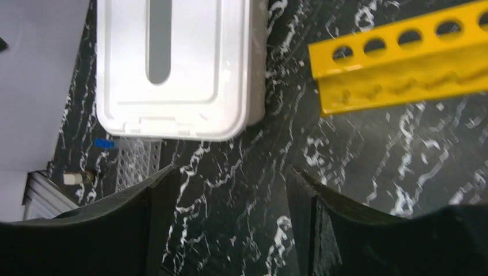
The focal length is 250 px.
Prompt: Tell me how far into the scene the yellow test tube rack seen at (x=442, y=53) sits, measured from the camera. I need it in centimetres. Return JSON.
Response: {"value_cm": 24}

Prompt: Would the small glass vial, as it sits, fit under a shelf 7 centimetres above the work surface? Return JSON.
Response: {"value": true}

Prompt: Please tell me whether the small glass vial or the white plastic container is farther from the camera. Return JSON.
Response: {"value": "small glass vial"}

